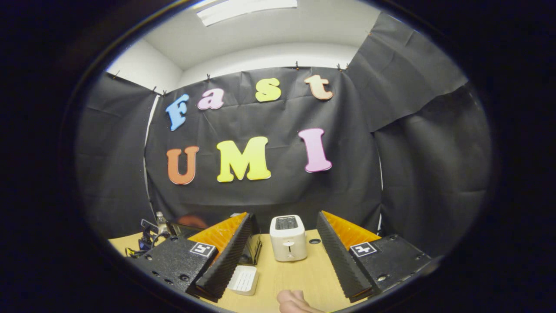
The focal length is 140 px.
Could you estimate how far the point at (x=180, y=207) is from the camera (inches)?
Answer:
Around 31.0 inches
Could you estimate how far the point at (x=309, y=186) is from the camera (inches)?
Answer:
Around 31.9 inches
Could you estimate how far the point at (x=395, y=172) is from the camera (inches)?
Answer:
Around 23.9 inches
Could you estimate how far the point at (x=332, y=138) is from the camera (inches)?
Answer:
Around 33.3 inches
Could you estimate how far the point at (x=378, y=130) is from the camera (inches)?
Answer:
Around 29.2 inches
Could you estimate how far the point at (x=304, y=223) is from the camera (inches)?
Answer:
Around 30.0 inches
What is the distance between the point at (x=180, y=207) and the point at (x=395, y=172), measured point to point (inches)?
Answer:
Around 57.9 inches
